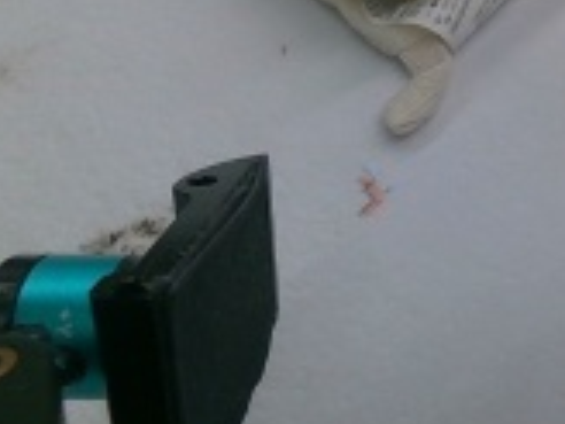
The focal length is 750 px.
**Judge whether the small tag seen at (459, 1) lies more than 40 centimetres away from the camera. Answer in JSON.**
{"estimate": false}

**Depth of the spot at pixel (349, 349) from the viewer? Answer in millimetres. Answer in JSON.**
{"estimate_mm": 150}

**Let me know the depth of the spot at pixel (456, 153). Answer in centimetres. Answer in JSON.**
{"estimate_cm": 17.4}

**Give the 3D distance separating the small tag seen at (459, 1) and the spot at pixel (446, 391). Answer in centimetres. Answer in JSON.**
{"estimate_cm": 10.1}

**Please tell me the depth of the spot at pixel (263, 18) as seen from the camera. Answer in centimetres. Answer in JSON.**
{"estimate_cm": 21.0}

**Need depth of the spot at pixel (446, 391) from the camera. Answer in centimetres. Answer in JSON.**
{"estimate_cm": 14.2}

